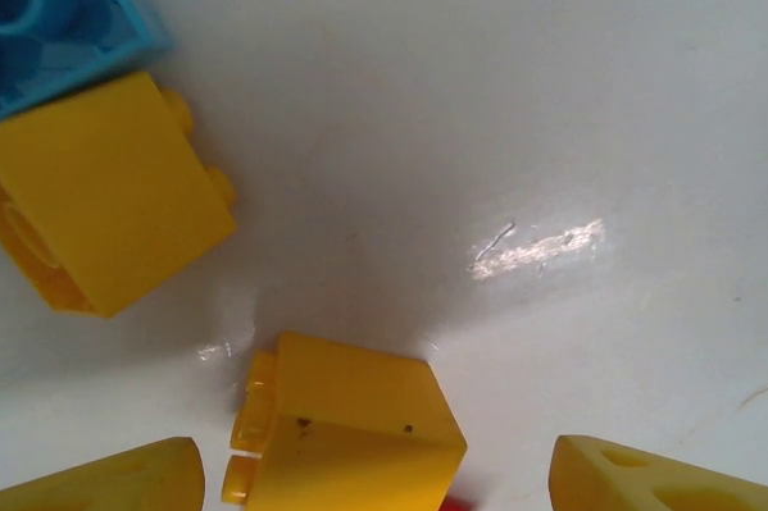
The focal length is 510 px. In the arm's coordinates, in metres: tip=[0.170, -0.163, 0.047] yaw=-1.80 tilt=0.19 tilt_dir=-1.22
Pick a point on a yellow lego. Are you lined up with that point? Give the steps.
Yellow lego: at (348, 462)
Spot straight below the gripper: (374, 456)
Error right in the picture ≈ -0.005 m
Error up in the picture ≈ -0.001 m
Picture right, in the arm's axes = (cos(yaw), sin(yaw)) = (cos(-1.80), sin(-1.80)) = (-0.227, -0.974)
Picture up, in the arm's axes = (-sin(yaw), cos(yaw)) = (0.974, -0.227)
Move = error right · picture right + error up · picture up = -0.005 · (-0.227, -0.974) + (-0.001) · (0.974, -0.227) = (0.000, 0.005) m
New position = tip + move = (0.170, -0.163) + (0.000, 0.005) = (0.170, -0.158) m
Distance to move = √(0.000² + 0.005²) = 0.005 m
Lined up (within 0.02 m)? 0.005 < 0.02, so yes
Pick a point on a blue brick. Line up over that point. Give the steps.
Blue brick: at (33, 21)
Spot straight below the gripper: (374, 456)
Error right in the picture ≈ -0.046 m
Error up in the picture ≈ 0.075 m
Picture right, in the arm's axes = (cos(yaw), sin(yaw)) = (cos(-1.80), sin(-1.80)) = (-0.227, -0.974)
Picture up, in the arm's axes = (-sin(yaw), cos(yaw)) = (0.974, -0.227)
Move = error right · picture right + error up · picture up = -0.046 · (-0.227, -0.974) + 0.075 · (0.974, -0.227) = (0.083, 0.028) m
New position = tip + move = (0.170, -0.163) + (0.083, 0.028) = (0.253, -0.135) m
Distance to move = √(0.083² + 0.028²) = 0.088 m
Lined up before moving (within 0.02 m)? 0.088 ≥ 0.02, so no
